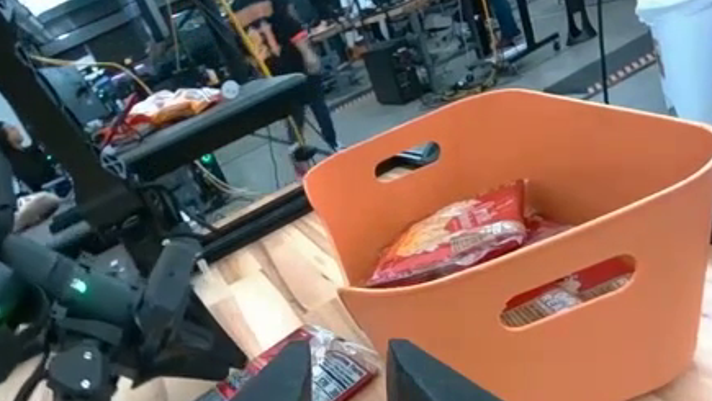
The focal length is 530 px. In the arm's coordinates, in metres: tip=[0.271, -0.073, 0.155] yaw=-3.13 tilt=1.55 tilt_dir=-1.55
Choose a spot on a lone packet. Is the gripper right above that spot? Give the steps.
Lone packet: pixel (344, 378)
Where the gripper would land: below the picture
Offset right in the picture: about -0.042 m
Offset up in the picture: about 0.222 m
Picture right, in the arm's axes = (cos(yaw), sin(yaw)) = (cos(-3.13), sin(-3.13)) = (-1.000, -0.012)
Picture up, in the arm's axes = (-sin(yaw), cos(yaw)) = (0.012, -1.000)
Move = offset right * picture right + offset up * picture up = -0.042 * (-1.000, -0.012) + 0.222 * (0.012, -1.000) = (0.045, -0.221) m
Goal = tip + move = (0.271, -0.073) + (0.045, -0.221) = (0.316, -0.294) m
Length of the move = sqrt(0.045^2 + (-0.221)^2) = 0.226 m
Lined up (within 0.02 m)? 0.226 >= 0.02, so no
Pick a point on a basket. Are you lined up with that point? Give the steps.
Basket: pixel (635, 321)
Where the gripper would land: below the picture
Offset right in the picture: about 0.112 m
Offset up in the picture: about 0.128 m
Picture right, in the arm's axes = (cos(yaw), sin(yaw)) = (cos(-3.13), sin(-3.13)) = (-1.000, -0.012)
Picture up, in the arm's axes = (-sin(yaw), cos(yaw)) = (0.012, -1.000)
Move = offset right * picture right + offset up * picture up = 0.112 * (-1.000, -0.012) + 0.128 * (0.012, -1.000) = (-0.110, -0.129) m
Goal = tip + move = (0.271, -0.073) + (-0.110, -0.129) = (0.161, -0.202) m
Length of the move = sqrt((-0.110)^2 + (-0.129)^2) = 0.170 m
Lined up (within 0.02 m)? 0.170 >= 0.02, so no
